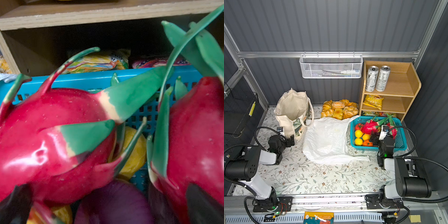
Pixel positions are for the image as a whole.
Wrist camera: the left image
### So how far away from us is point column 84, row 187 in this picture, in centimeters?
around 10.0 cm

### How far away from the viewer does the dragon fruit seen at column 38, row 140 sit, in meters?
around 0.090 m

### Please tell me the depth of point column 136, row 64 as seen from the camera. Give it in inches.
around 12.6 in

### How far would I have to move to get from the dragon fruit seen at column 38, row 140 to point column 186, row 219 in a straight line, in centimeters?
around 9.4 cm

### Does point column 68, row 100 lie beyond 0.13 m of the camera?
no

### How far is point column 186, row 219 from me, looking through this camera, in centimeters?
around 9.5 cm

